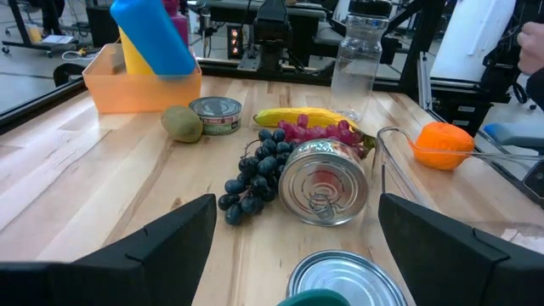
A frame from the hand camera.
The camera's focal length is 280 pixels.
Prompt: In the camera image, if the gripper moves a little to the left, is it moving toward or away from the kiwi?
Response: toward

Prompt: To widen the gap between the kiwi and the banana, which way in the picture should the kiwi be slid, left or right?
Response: left

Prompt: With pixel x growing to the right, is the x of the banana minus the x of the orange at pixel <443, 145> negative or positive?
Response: negative

